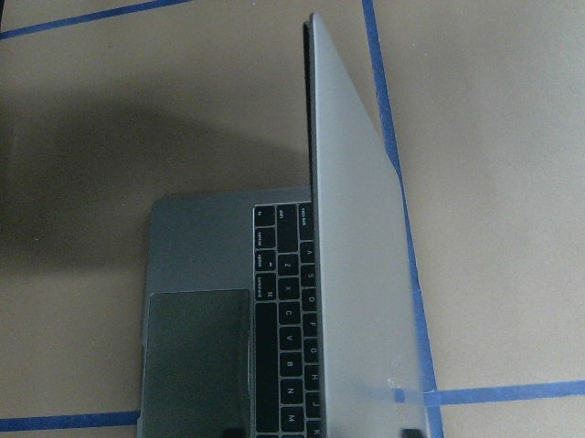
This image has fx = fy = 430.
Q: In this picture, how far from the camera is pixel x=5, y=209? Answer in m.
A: roughly 0.405 meters
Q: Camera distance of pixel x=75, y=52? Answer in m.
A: roughly 0.444 meters
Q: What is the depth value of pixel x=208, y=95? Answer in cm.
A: roughly 40.6 centimeters
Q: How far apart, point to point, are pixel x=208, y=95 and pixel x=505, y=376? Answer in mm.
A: roughly 344 millimeters
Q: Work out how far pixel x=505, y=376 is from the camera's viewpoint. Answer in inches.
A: roughly 12.0 inches
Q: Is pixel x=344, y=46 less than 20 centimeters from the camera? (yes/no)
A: no
